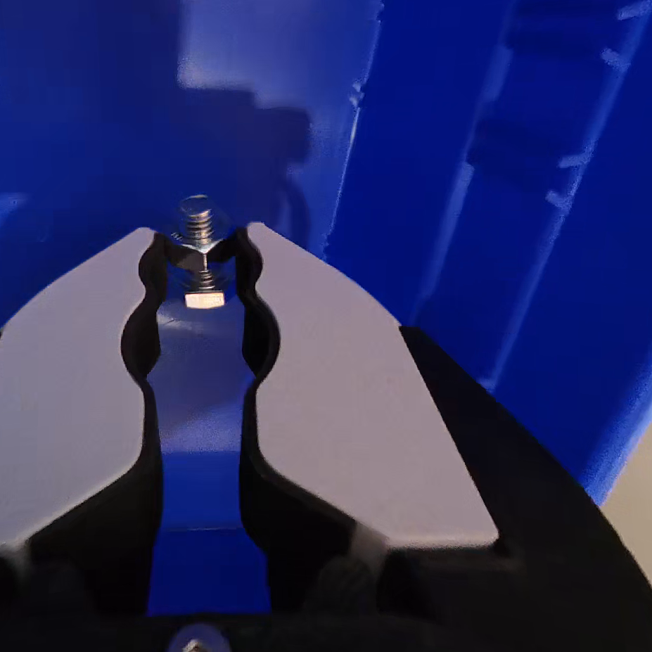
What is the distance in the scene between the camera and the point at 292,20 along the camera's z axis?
0.474ft

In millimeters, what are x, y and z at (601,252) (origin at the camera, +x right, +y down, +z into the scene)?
(43, -13, 104)

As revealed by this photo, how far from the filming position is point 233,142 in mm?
157

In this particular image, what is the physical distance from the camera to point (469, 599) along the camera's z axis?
66mm

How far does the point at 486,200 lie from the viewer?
12.5 centimetres

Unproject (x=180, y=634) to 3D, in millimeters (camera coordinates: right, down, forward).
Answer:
(-14, 28, 54)

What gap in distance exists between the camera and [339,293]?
107 millimetres

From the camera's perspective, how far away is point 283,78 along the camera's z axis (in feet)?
0.499

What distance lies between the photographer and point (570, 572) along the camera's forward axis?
71mm

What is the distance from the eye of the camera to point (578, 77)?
0.340ft

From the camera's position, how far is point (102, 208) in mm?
155
